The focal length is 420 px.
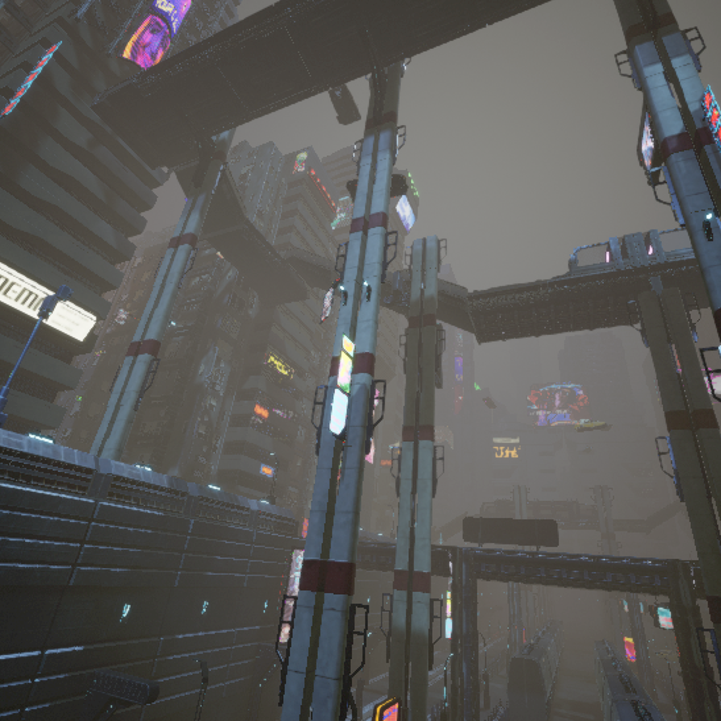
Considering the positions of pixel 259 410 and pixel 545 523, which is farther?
pixel 259 410

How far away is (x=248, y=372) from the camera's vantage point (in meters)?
49.5

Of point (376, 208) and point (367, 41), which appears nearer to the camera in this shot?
point (376, 208)

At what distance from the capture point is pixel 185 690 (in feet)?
77.4

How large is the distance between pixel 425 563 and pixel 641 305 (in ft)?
68.5

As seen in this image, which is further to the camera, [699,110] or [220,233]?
[220,233]

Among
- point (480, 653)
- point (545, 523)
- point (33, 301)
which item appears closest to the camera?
point (33, 301)

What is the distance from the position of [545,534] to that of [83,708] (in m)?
31.1

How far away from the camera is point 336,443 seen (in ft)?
60.9

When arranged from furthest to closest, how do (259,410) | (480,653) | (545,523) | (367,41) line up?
(480,653) → (259,410) → (545,523) → (367,41)

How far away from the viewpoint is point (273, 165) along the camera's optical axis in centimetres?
5767

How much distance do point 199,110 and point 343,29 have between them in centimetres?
1315

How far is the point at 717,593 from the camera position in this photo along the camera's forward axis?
1851 centimetres

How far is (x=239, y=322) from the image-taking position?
157 ft

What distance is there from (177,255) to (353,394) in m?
19.8

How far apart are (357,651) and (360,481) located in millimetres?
33670

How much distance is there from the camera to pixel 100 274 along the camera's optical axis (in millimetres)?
34506

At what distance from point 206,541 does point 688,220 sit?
97.1ft

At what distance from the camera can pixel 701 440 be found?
21.4 metres

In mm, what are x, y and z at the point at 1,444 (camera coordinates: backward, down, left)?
(-17937, 3495, 14699)

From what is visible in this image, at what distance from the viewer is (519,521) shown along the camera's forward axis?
35.0m

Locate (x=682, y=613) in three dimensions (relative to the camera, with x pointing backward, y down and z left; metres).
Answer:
(-24.11, 15.09, -19.14)

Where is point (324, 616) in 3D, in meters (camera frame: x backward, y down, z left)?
(-15.35, 9.35, 1.28)
